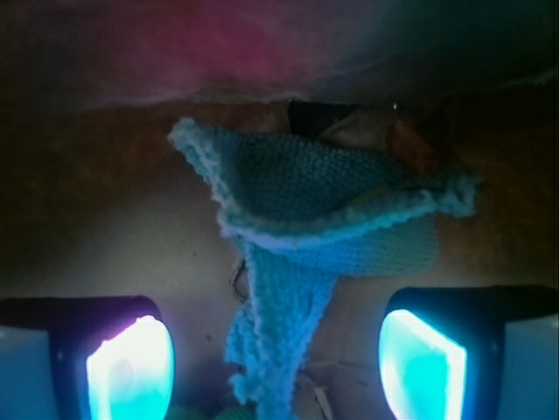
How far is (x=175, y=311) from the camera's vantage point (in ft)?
0.33

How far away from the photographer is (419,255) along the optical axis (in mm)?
85

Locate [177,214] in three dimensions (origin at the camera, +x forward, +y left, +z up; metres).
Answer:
(0.107, 0.033, 0.000)

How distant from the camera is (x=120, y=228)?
0.10m

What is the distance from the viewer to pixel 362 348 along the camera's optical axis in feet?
0.33

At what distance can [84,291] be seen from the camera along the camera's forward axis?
0.326 feet

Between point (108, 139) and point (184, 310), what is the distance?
0.203 ft

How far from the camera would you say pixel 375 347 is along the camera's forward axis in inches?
3.98

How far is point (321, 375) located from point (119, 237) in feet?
0.28

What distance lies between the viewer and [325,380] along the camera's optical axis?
0.10 m

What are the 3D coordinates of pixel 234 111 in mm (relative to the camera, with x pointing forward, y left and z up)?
(99, 11, 35)

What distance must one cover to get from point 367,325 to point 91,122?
0.371 ft

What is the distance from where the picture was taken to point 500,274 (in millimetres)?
94

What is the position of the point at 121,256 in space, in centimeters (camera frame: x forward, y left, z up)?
(10.2, 5.2, -1.5)

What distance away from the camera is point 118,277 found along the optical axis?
101mm

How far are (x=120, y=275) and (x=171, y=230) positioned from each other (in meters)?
0.02

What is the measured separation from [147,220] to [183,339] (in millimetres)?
44
